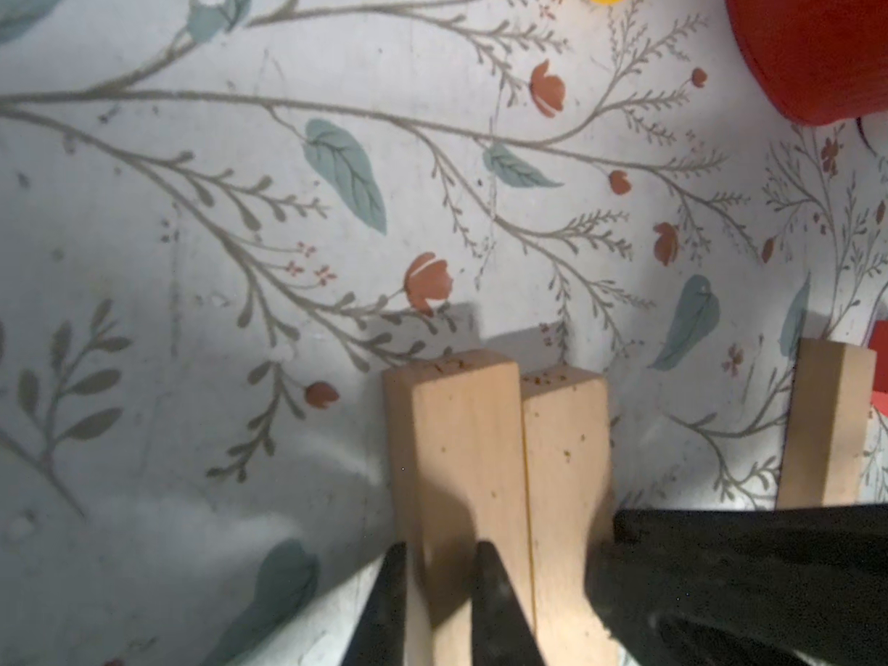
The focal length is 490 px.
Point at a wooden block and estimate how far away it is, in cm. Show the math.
Position in the image: (831, 394)
Edges: (787, 422), (866, 433)
Apparent span = sqrt((866 - 787)^2 + (433 - 422)^2) = 80 px
Physical span: about 2.8 cm
Distance = focal length * physical span / apparent span = 490 * 2.8 / 80 = 17.1 cm
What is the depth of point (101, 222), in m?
0.08
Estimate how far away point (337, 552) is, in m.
0.10
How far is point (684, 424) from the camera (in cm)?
15.0
